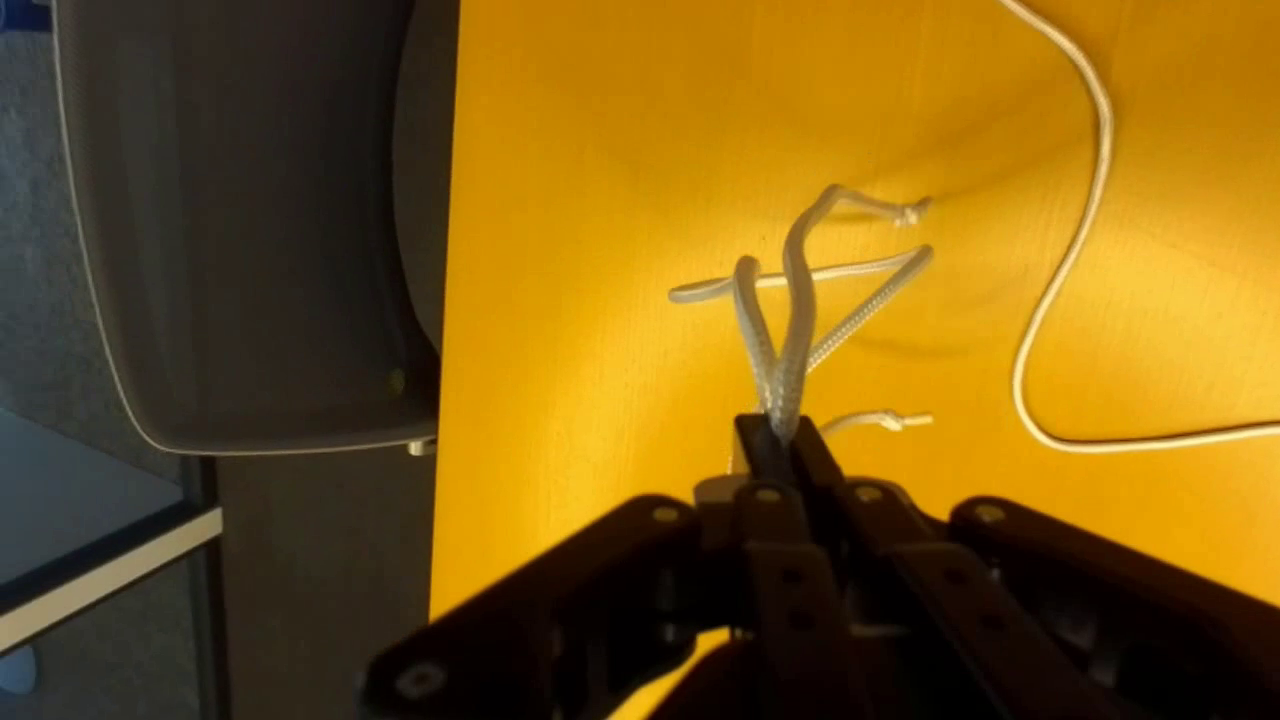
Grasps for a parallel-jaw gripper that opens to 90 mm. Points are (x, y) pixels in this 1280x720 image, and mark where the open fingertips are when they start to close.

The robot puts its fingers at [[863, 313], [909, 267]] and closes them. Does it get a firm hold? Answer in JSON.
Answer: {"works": false, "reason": "too_narrow"}

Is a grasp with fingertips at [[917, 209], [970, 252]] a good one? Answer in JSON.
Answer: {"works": false, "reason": "misses"}

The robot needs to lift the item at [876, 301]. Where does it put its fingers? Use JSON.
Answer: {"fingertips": [[870, 273], [905, 306]]}

